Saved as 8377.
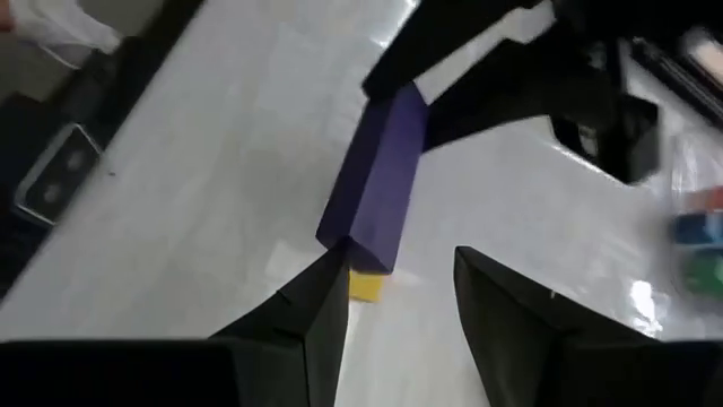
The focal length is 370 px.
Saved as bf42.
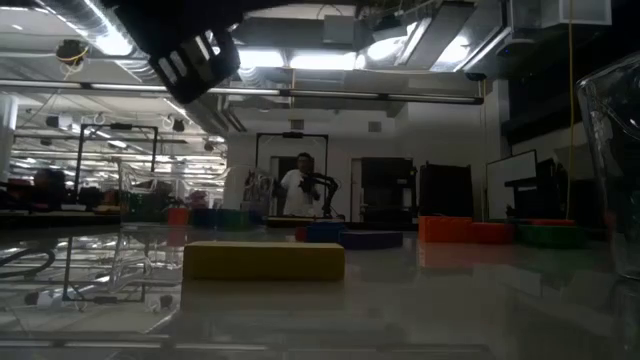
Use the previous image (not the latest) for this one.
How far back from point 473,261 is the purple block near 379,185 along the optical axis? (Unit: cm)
2.8cm
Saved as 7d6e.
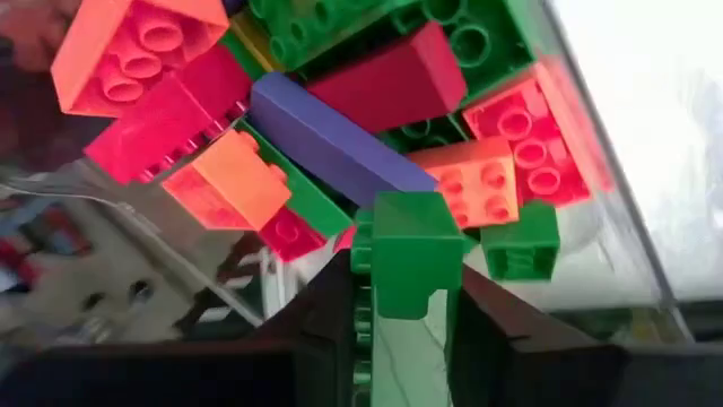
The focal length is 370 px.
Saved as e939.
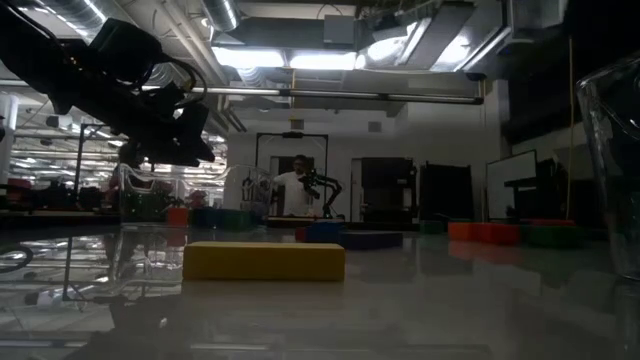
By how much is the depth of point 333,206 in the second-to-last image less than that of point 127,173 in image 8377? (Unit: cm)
4.7cm
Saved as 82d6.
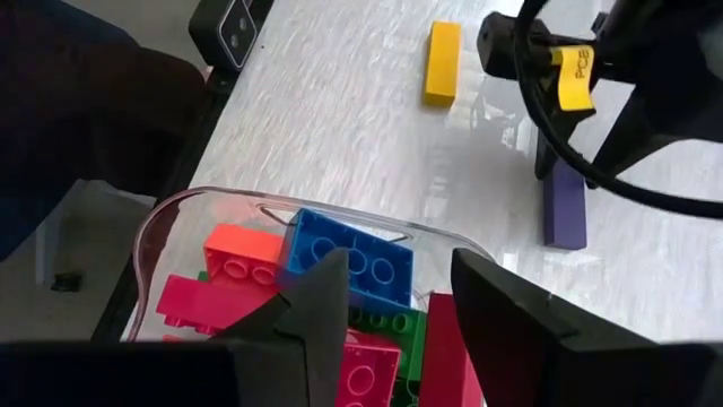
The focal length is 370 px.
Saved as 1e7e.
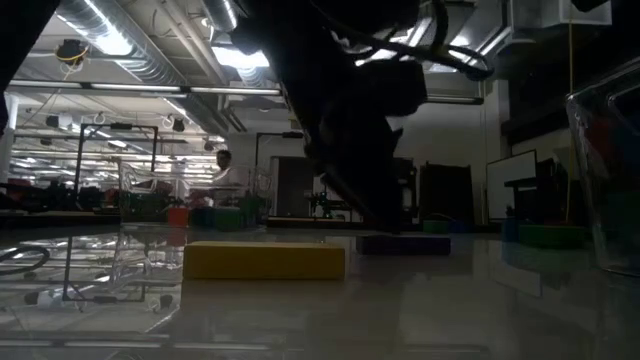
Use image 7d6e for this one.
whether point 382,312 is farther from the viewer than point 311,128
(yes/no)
No
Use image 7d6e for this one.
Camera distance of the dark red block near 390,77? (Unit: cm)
11.2cm
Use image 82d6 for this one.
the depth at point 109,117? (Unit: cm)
51.7cm
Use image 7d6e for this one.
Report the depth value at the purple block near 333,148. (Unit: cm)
13.0cm
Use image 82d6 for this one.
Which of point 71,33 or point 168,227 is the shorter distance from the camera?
Point 168,227
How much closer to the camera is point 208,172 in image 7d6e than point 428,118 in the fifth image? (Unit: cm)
18.6cm
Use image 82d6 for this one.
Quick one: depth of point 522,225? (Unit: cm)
28.4cm
